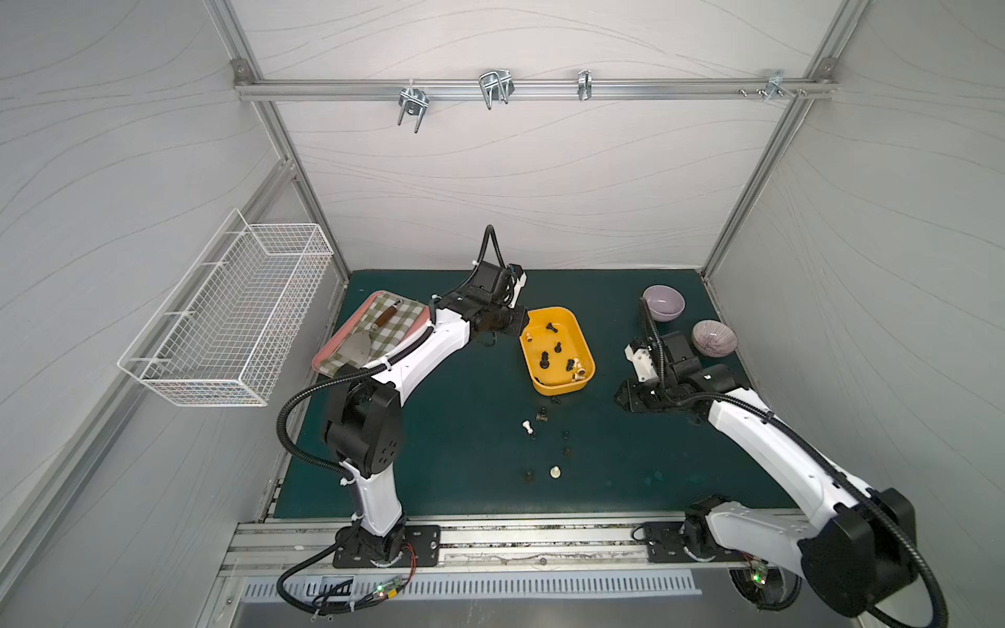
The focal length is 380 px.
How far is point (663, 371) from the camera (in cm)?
64.0
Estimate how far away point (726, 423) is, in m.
0.54
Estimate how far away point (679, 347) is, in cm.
63.9
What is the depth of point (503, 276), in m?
0.71
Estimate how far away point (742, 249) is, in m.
1.11
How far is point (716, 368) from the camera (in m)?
0.60
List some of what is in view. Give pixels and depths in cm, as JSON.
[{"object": "purple bowl upright", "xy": [664, 304], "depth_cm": 112.0}, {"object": "purple ribbed bowl", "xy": [713, 338], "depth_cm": 105.5}]
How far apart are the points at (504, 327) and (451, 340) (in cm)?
20.6
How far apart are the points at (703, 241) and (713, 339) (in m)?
0.33
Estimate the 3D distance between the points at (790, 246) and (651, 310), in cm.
35.0
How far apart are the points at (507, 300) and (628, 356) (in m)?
0.28
